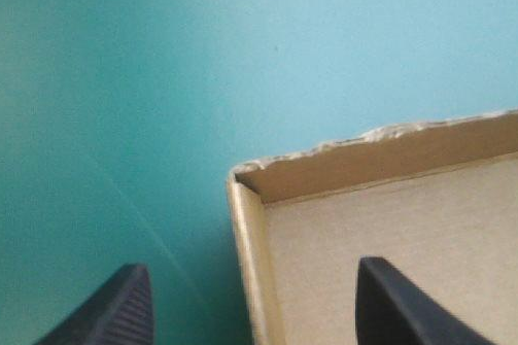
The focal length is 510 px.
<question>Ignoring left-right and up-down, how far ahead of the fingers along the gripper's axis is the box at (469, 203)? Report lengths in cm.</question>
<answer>8.7 cm</answer>
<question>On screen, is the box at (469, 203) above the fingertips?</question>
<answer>yes</answer>
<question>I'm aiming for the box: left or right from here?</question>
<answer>right</answer>
